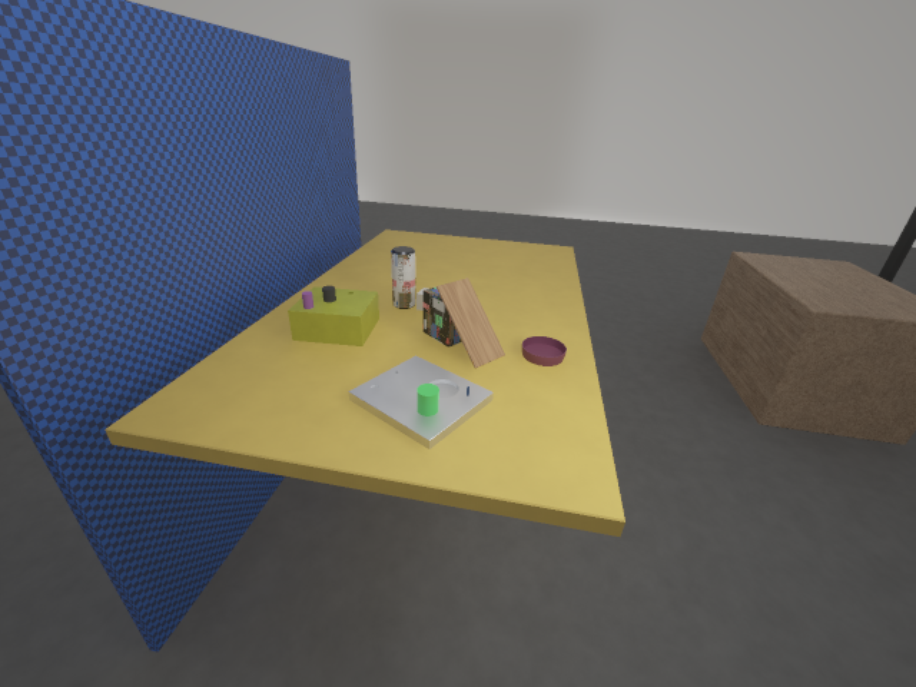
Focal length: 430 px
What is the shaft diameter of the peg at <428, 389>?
Around 3.2 cm.
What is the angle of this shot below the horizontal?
Around 29°.
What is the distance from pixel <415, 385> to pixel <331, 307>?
Around 26.2 cm.
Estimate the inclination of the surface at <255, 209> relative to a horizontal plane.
Around 90°.
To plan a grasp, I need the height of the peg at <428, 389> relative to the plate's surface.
Around 3.5 cm.
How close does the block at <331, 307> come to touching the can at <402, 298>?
Around 6.4 cm.
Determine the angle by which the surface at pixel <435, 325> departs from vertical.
Around 0°.
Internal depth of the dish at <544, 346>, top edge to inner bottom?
Around 1.5 cm.
